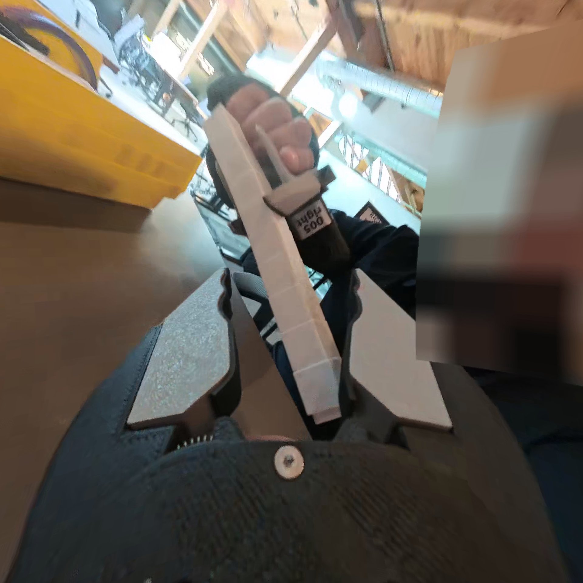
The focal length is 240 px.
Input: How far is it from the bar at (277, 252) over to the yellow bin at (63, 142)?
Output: around 22.3 cm
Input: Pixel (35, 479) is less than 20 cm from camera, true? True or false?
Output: true
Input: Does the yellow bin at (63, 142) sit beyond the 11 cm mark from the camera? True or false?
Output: true
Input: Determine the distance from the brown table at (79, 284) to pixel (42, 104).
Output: around 13.1 cm
